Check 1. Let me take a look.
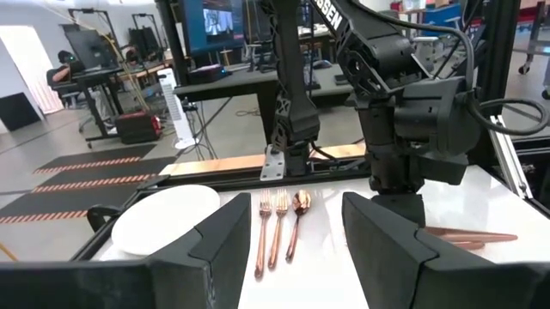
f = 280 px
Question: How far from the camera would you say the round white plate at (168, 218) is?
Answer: From the lens, the round white plate at (168, 218) is about 0.549 m away.

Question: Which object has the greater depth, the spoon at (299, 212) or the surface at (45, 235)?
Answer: Between the spoon at (299, 212) and the surface at (45, 235), the more distant from the lens is the surface at (45, 235).

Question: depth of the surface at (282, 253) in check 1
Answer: The surface at (282, 253) in check 1 sits 0.425 m from the camera.

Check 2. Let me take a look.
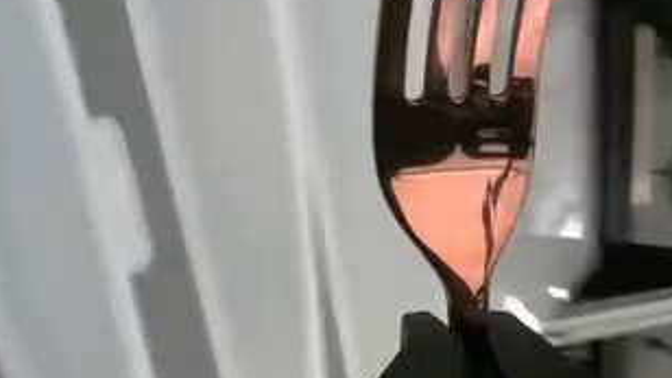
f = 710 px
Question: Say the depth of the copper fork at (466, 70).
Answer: The z-distance from the camera to the copper fork at (466, 70) is 0.099 m.

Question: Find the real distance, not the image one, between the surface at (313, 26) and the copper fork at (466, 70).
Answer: Measured point to point, the surface at (313, 26) and the copper fork at (466, 70) are 0.163 m apart.

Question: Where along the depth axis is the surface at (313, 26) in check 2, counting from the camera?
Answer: The surface at (313, 26) in check 2 lies at roughly 0.255 m from the camera.

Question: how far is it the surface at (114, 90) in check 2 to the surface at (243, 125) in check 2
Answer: distance from the surface at (114, 90) in check 2 to the surface at (243, 125) in check 2 is roughly 0.048 m

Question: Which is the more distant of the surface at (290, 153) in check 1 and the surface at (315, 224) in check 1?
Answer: Of the two, the surface at (290, 153) in check 1 and the surface at (315, 224) in check 1, the farther is the surface at (290, 153) in check 1.

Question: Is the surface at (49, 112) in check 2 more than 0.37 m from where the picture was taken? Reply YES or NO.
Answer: NO

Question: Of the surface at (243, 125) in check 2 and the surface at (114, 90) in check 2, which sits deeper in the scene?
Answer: Between the surface at (114, 90) in check 2 and the surface at (243, 125) in check 2, the one that lies farther from the camera is the surface at (243, 125) in check 2.

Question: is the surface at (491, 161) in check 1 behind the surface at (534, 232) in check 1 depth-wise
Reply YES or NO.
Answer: YES

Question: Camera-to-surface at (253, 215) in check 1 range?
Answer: From where the picture was taken, the surface at (253, 215) in check 1 is about 0.522 m away.

